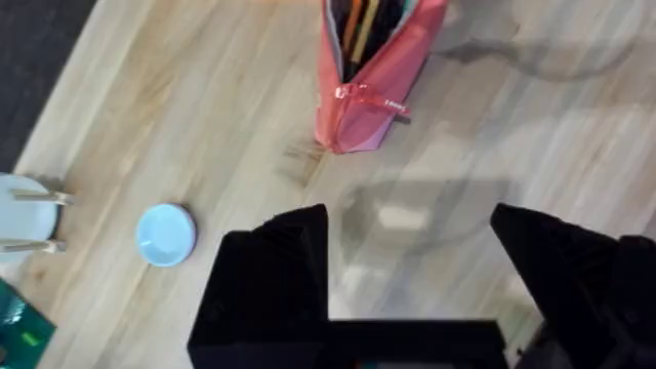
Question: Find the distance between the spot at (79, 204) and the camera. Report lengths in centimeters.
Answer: 52.5 centimeters, roughly.

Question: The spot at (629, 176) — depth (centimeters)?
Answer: I'd say 37.1 centimeters.

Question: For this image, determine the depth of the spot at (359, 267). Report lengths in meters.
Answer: Approximately 0.429 meters.

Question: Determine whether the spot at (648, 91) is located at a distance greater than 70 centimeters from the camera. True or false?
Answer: False

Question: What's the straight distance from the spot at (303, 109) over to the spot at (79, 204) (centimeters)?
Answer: About 34.9 centimeters, straight-line.

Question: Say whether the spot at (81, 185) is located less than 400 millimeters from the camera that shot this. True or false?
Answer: False

